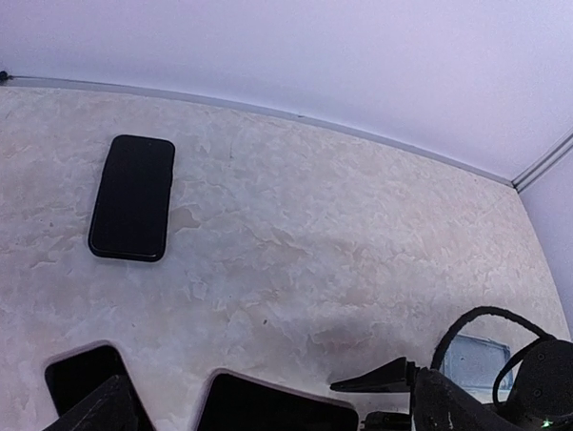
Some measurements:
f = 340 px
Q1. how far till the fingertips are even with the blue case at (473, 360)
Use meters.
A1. About 0.192 m.

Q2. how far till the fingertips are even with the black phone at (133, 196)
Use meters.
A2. About 0.242 m.

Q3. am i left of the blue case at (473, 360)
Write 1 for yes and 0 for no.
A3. 1

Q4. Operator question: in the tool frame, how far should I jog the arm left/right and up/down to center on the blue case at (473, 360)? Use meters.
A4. Right: 0.274 m, down: 0.235 m.

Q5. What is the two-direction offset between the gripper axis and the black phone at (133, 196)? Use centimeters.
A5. Left: 13.8 cm, down: 2.5 cm.

